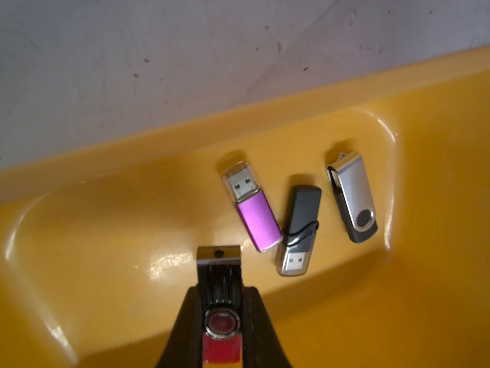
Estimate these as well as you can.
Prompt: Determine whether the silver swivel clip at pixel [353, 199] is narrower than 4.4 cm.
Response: Yes.

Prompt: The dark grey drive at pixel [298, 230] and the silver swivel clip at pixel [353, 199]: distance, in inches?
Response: 1.4

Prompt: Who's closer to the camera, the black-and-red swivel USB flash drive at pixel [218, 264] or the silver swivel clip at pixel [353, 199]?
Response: black-and-red swivel USB flash drive

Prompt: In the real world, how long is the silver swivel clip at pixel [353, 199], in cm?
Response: 5.6

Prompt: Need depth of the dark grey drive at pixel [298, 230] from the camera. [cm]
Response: 12.6

